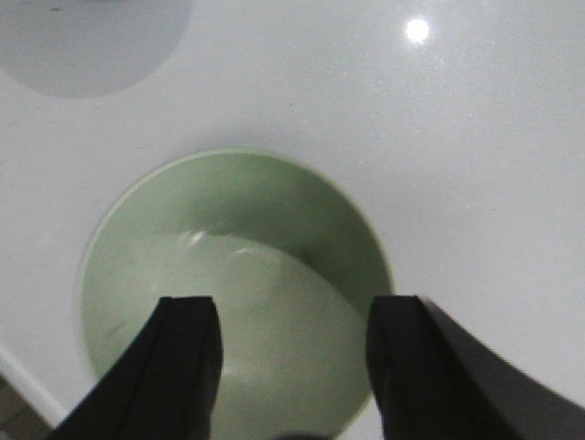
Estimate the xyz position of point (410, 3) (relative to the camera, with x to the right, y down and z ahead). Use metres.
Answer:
(0.069, -0.127, 0.284)

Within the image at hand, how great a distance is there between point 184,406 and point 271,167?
147 millimetres

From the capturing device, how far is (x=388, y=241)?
0.265 metres

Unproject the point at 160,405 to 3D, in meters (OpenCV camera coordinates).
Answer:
(-0.021, 0.029, 0.077)

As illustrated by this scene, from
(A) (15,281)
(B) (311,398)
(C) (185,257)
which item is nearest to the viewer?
(B) (311,398)

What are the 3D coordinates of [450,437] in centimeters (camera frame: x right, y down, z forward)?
(2.3, 3.2, 7.4)

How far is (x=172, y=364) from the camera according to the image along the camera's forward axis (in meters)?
0.086

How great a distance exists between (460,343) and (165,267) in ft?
0.590

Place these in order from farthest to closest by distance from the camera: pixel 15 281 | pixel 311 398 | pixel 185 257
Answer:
pixel 15 281 > pixel 185 257 > pixel 311 398

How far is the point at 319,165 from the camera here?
10.75 inches

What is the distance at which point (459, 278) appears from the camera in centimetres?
26.1

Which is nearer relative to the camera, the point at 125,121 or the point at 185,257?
the point at 185,257

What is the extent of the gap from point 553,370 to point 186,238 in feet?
0.647

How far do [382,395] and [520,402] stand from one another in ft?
0.101

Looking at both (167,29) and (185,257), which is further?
(167,29)

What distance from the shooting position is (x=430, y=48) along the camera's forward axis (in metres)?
0.280

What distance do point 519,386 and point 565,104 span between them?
0.245 meters

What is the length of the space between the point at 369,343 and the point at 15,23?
0.302 meters

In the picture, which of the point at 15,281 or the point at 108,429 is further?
the point at 15,281

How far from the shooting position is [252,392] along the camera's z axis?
233mm

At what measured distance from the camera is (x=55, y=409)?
26.2cm

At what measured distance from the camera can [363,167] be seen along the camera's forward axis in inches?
10.70

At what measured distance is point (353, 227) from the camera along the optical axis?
0.690ft
